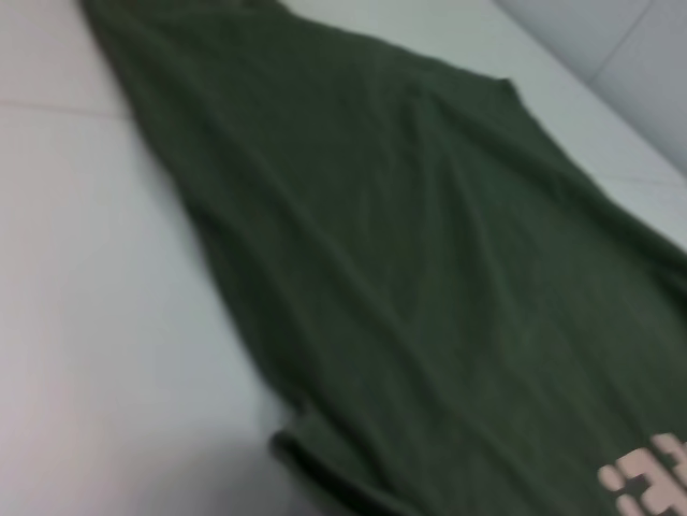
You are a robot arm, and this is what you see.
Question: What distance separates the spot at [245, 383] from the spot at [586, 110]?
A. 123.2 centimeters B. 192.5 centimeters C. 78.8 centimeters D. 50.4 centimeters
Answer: C. 78.8 centimeters

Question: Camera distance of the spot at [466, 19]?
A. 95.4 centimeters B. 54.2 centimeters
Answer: A. 95.4 centimeters

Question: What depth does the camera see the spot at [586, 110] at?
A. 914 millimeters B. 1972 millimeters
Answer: A. 914 millimeters

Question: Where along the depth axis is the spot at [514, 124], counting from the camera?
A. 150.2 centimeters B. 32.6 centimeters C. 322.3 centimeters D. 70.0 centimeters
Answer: D. 70.0 centimeters

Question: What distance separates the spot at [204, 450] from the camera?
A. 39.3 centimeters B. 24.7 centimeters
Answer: B. 24.7 centimeters

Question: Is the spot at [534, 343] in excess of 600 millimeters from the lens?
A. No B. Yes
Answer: A. No

